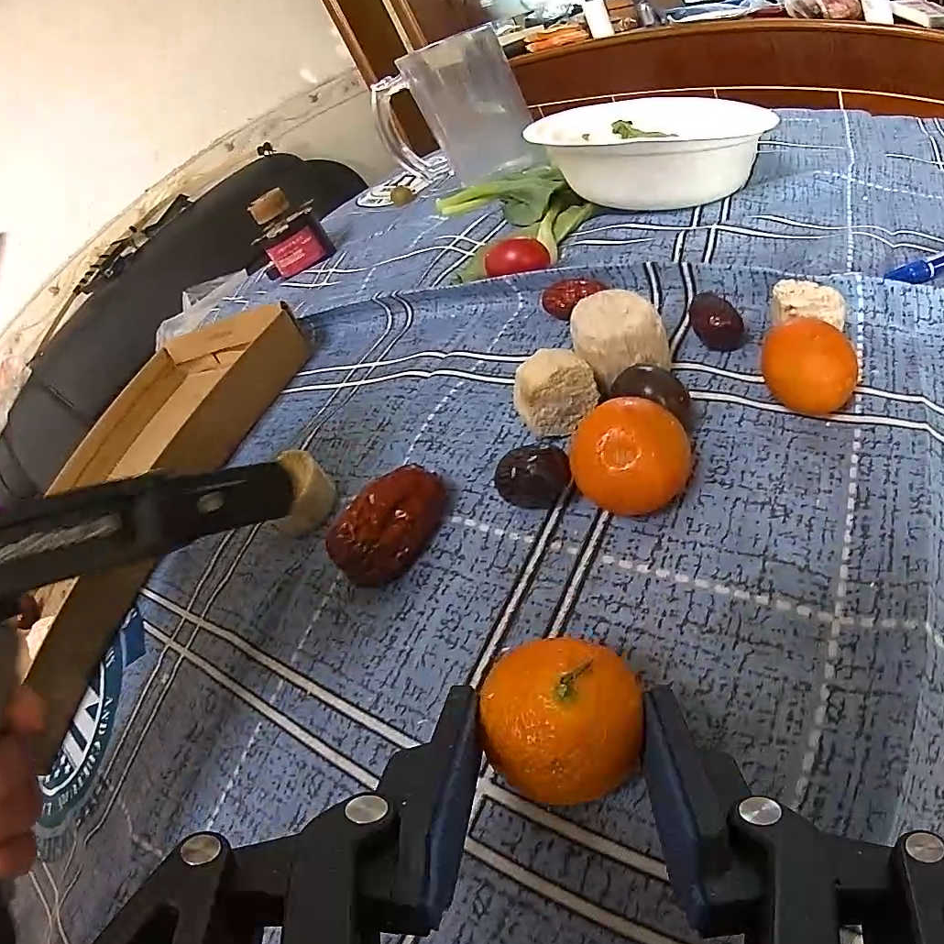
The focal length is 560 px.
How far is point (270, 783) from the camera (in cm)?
14.9
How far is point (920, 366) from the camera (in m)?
0.161
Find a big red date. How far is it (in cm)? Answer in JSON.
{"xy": [378, 537], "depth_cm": 16.8}
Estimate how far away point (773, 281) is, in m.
0.192
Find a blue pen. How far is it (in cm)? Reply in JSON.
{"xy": [917, 272], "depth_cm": 18.3}
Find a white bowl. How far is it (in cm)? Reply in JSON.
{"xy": [708, 157], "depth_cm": 23.1}
